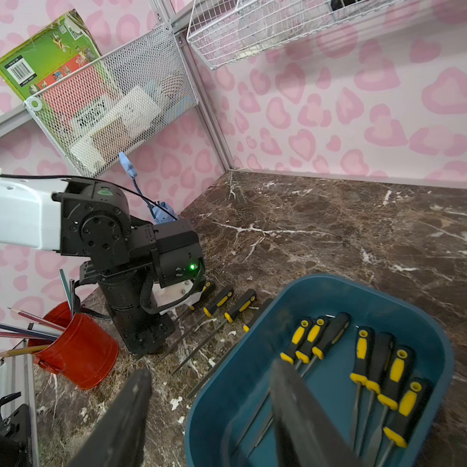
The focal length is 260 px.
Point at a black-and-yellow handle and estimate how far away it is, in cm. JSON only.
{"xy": [399, 430], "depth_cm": 23.4}
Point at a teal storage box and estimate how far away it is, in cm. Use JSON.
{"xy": [321, 294], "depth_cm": 33.8}
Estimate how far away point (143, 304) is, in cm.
31.8
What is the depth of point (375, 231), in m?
0.419
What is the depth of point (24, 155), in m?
0.583
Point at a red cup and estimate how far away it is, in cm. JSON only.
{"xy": [82, 355], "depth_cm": 42.6}
